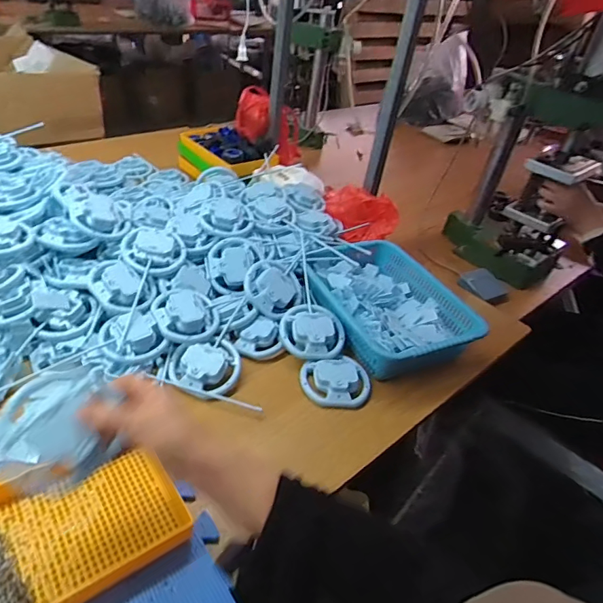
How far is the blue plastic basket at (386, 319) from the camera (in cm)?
80.2
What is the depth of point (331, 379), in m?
0.68
